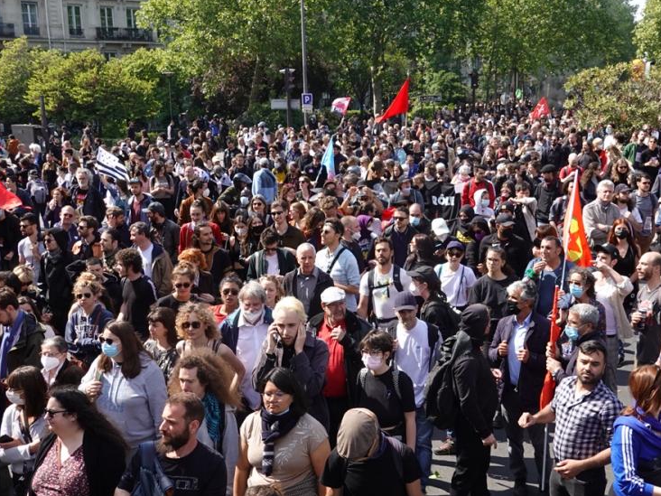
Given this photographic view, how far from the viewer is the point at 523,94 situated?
69.7 metres

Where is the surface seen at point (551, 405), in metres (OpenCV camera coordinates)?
(1.37, 0.97, 5.04)

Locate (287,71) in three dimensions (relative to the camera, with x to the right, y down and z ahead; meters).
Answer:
(-1.50, -6.30, 30.07)

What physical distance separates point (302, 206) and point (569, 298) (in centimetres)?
419

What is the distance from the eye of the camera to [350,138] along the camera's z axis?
2511 centimetres

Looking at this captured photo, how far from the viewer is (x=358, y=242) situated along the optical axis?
9538mm

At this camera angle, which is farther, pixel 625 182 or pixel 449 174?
pixel 449 174

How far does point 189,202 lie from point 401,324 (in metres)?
5.58

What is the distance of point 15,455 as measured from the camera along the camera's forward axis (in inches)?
206

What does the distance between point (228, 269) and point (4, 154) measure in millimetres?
17036

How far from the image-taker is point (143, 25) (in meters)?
42.3

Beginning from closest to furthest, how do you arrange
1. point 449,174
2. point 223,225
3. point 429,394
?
point 429,394 → point 223,225 → point 449,174

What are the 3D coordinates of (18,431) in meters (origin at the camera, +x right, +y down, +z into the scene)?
(-1.95, 1.15, 5.38)

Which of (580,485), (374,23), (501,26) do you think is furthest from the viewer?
(501,26)

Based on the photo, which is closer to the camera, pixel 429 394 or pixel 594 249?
pixel 429 394

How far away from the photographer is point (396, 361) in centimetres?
620

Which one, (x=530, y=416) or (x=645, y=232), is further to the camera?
(x=645, y=232)

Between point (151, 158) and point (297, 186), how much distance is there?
18.5 ft

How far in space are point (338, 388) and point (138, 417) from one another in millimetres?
1359

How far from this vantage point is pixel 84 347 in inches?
259

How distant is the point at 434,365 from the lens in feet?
19.9

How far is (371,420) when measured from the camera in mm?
3983

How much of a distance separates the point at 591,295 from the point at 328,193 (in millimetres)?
6333
